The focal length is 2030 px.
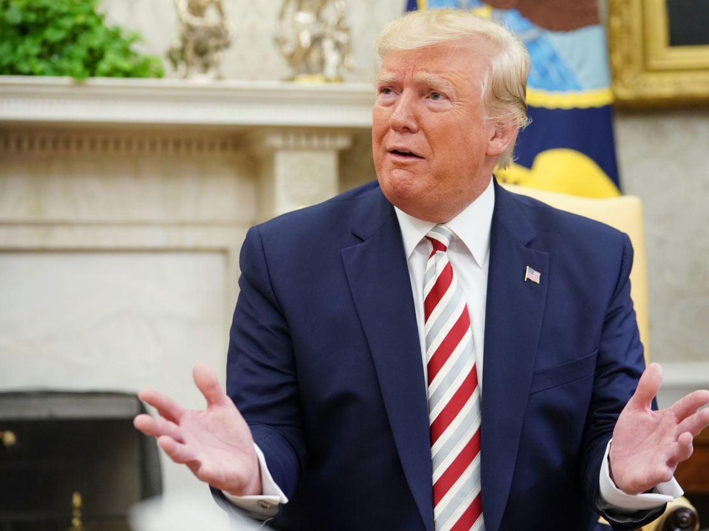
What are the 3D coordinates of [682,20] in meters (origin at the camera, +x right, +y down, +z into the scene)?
(1.22, -0.92, 7.58)

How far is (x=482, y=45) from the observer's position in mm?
3740

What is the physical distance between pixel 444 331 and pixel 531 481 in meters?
0.31

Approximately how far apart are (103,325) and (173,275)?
1.10ft

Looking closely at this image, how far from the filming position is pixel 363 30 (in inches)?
303

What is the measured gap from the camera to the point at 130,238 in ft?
24.3

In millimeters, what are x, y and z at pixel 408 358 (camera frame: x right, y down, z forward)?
(93, 163, 3537)

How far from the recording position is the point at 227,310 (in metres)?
7.63

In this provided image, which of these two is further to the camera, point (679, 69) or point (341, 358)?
point (679, 69)

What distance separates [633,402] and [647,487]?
0.48 feet

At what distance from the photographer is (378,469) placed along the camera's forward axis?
139 inches

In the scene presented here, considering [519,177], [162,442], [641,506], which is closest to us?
[162,442]

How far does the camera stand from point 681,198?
7.83 meters

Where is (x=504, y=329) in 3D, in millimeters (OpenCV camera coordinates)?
(266, 115, 3602)

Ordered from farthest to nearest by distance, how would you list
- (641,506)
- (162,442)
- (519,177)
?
(519,177), (641,506), (162,442)

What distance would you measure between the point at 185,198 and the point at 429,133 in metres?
3.93

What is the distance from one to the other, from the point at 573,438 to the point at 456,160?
1.81 ft

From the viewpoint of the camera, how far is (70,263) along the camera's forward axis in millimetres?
7413

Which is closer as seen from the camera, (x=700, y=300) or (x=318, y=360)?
(x=318, y=360)

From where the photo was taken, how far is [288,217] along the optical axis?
156 inches

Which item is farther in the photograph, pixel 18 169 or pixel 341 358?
pixel 18 169

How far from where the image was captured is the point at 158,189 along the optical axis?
7.44m

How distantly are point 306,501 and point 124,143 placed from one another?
382 cm
